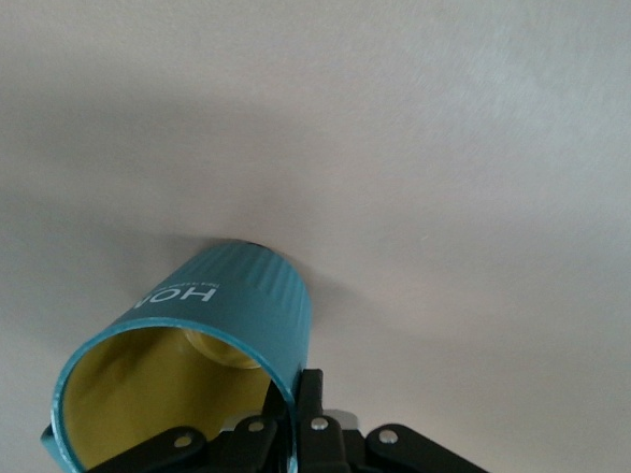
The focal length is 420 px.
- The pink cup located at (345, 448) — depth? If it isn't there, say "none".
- none
- What's the distance from my viewpoint to the cup located at (182, 373)? If it isn't there, say "none".
- Approximately 19.8cm.
- At what distance from the camera does the surface at (134, 274) appear?
- Approximately 22.5cm.
